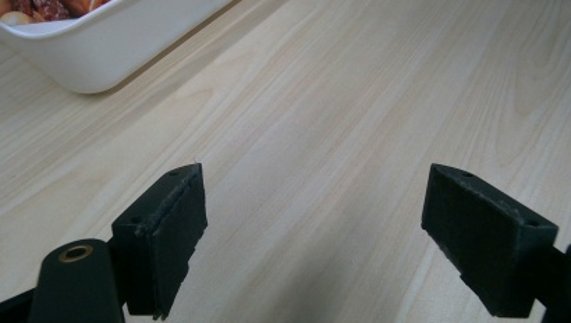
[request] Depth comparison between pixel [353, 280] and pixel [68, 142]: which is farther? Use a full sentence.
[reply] As for pixel [353, 280] and pixel [68, 142], the farther away is pixel [68, 142].
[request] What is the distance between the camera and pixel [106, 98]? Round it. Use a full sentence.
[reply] The distance between the lens and pixel [106, 98] is 19 cm.
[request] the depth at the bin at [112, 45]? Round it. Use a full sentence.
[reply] The image puts the bin at [112, 45] at a depth of 17 cm.
